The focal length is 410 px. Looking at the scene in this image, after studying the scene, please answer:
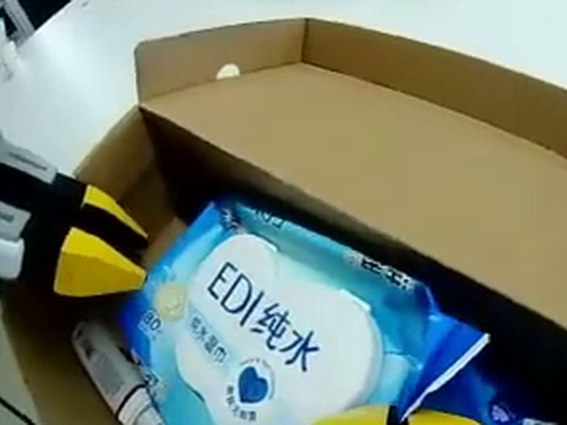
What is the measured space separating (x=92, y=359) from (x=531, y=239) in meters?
0.250

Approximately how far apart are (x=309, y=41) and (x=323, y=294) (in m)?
0.246

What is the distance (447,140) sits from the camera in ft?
0.678

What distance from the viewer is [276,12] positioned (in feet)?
1.546

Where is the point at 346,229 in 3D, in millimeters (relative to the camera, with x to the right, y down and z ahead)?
(24, 7, 152)

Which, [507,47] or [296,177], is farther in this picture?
[507,47]

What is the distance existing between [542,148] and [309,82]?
0.545ft

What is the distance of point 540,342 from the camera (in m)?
0.106

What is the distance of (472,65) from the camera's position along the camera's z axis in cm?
22.7

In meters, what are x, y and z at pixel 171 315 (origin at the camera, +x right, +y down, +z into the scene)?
(-0.057, 0.049, 0.192)

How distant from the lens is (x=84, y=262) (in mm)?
182

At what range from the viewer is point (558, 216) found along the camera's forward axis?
14.4 centimetres

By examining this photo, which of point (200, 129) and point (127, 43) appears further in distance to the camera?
point (127, 43)

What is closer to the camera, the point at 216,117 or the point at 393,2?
the point at 216,117

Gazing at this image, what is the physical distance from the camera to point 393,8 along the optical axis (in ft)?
1.284

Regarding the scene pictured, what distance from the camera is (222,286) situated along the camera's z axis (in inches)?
6.97

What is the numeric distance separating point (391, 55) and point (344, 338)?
21.6 centimetres
